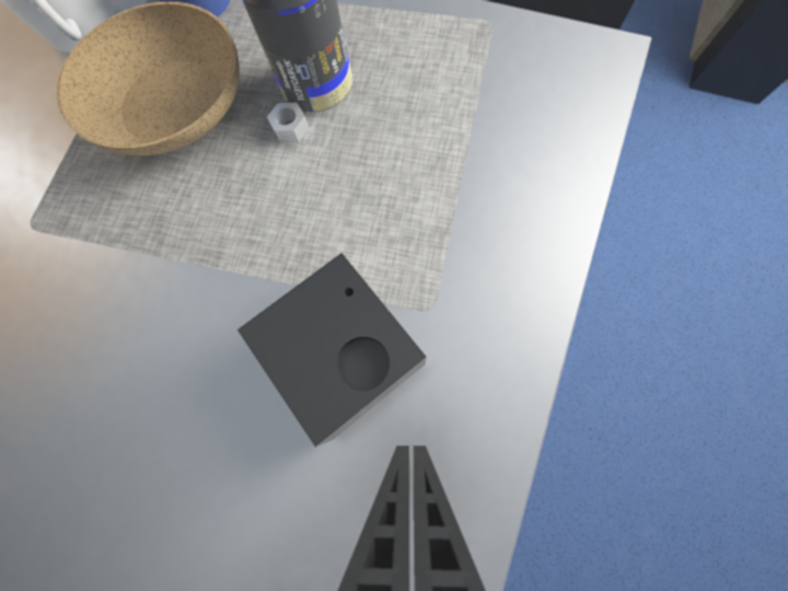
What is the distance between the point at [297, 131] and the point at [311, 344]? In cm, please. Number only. 22
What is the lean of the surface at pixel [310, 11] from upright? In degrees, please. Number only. 0
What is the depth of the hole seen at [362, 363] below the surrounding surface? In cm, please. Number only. 1
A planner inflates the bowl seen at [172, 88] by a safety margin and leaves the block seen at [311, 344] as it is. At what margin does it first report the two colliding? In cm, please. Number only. 18
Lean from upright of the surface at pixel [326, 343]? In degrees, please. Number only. 90
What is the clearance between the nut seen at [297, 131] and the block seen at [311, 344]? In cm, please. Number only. 15
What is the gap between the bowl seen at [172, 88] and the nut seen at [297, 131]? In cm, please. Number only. 3
